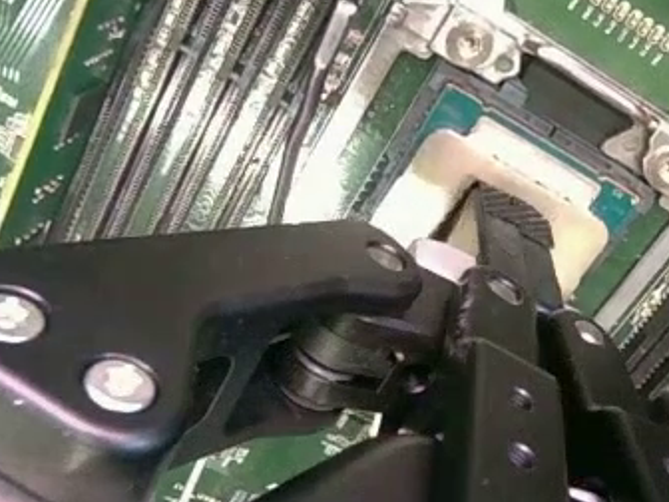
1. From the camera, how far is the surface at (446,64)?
Depth: 14.8cm.
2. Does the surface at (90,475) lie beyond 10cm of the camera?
no
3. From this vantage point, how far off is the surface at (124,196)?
Depth: 16.9cm.
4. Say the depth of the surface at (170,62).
Maybe 15.6cm.
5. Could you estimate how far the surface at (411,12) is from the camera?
That's 14.7cm.
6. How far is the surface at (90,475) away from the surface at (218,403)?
About 3.3cm, straight-line.
